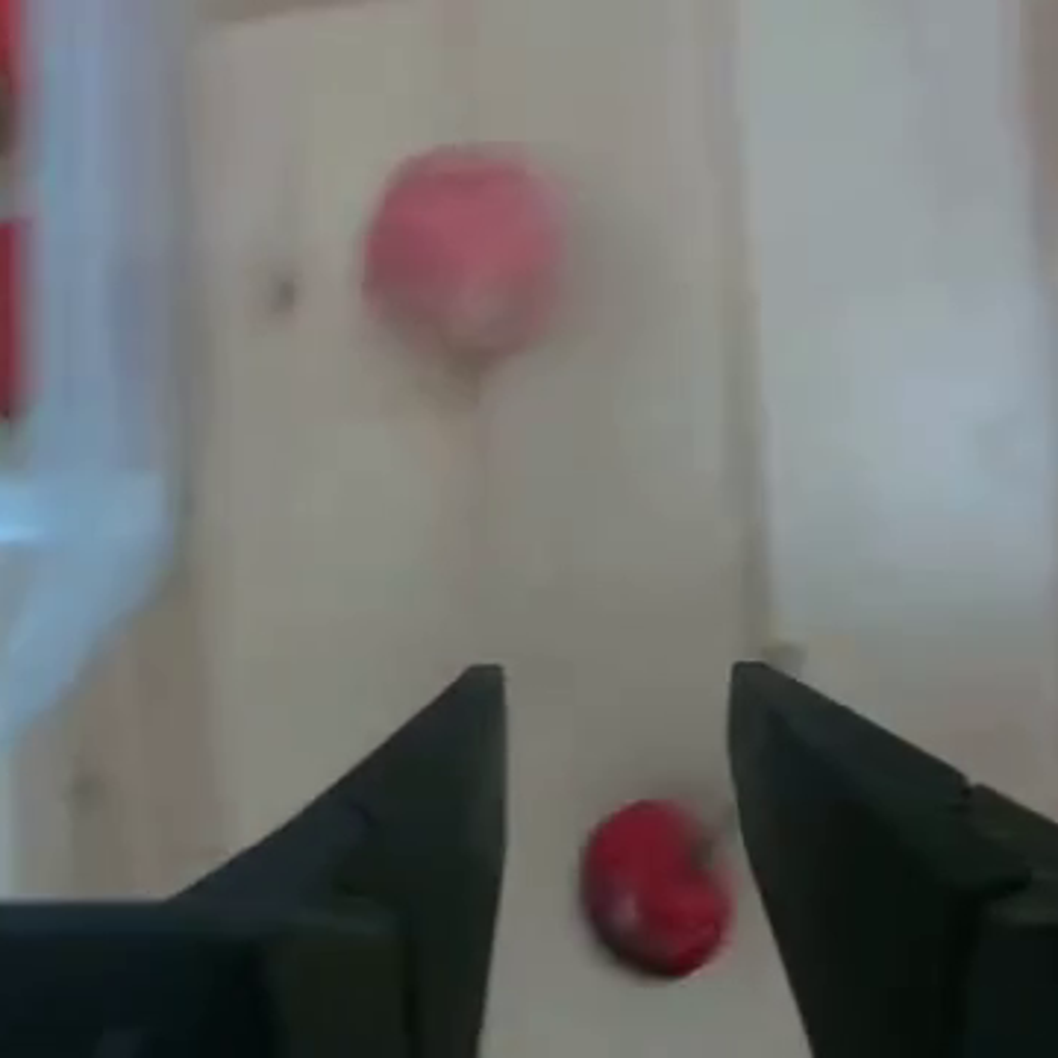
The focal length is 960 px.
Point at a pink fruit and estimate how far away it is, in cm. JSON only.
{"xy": [462, 251], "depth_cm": 13.7}
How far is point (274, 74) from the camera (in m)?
0.17
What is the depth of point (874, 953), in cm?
7.1
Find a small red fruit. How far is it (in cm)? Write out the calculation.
Position in the image: (653, 891)
Endpoints: (618, 808), (689, 973)
Apparent size = √((689 − 618)² + (973 − 808)²) = 180 px
Actual size ≈ 2.5 cm
Distance = focal length × actual size / apparent size = 960 × 2.5 / 180 = 13.3 cm
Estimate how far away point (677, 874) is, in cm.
13.8
